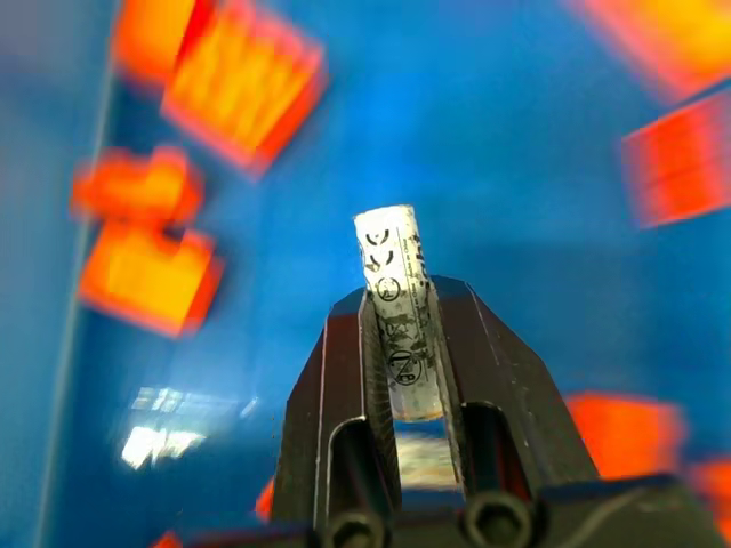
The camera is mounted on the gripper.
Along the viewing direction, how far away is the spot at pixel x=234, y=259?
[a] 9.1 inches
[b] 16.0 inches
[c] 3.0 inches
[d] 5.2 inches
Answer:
[d] 5.2 inches
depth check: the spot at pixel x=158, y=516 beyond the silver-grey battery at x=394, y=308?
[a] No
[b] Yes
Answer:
[b] Yes
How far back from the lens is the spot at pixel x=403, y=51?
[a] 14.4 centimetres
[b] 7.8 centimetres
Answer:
[a] 14.4 centimetres
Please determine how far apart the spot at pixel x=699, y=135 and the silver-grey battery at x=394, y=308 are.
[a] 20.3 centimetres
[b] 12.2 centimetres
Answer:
[b] 12.2 centimetres
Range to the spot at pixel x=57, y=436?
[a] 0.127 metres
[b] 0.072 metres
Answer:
[a] 0.127 metres
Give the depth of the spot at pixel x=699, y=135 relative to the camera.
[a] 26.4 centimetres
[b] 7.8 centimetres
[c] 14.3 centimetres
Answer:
[c] 14.3 centimetres
